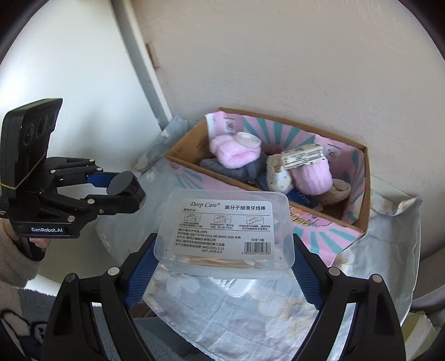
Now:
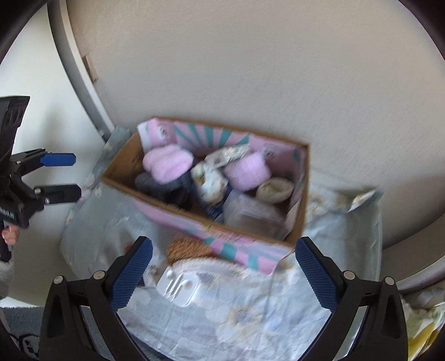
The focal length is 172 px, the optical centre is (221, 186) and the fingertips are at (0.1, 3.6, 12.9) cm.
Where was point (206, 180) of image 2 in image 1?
[281, 171]
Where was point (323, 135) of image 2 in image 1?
[379, 140]
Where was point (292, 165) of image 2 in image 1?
[350, 166]
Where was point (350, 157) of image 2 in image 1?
[398, 163]
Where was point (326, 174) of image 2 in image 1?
[377, 178]
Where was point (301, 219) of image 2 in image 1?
[366, 210]
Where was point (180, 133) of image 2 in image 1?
[249, 126]
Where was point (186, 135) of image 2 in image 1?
[254, 128]
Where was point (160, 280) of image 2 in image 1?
[216, 267]
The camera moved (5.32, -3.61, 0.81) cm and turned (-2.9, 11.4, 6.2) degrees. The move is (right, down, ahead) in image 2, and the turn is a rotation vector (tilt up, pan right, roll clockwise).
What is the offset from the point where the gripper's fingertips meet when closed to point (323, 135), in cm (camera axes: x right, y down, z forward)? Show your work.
In image 1: (379, 140)
Lens distortion: too large to triangulate
Depth ≈ 23.4 cm
Right of the camera ≈ 16.6 cm
Down from the camera ≈ -8.3 cm
Offset = (right, down, depth) − fingertips = (16.6, -8.3, 23.4) − (0.1, 3.6, 12.9) = (16.5, -11.9, 10.5) cm
If I closed now, would that point be between the fingertips? no
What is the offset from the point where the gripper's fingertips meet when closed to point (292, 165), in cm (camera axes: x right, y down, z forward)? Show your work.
In image 1: (350, 166)
Lens distortion: too large to triangulate
Depth ≈ 26.9 cm
Right of the camera ≈ 11.9 cm
Down from the camera ≈ -3.6 cm
Offset = (right, down, depth) − fingertips = (11.9, -3.6, 26.9) − (0.1, 3.6, 12.9) = (11.8, -7.2, 14.0) cm
If I closed now, would that point be between the fingertips? no
